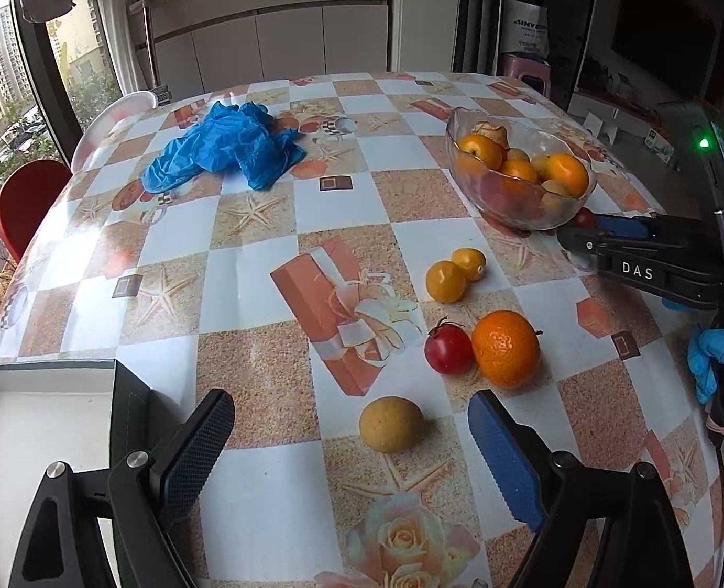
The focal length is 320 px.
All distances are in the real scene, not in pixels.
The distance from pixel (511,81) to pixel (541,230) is 432 millimeters.
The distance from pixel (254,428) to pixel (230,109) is 309 millimeters.
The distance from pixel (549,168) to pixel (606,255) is 90 millimeters.
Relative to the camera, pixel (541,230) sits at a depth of 220 millimeters.
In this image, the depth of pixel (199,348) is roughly 159 millimeters.
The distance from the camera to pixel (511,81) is 451 millimeters.
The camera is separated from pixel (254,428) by 137 millimeters.
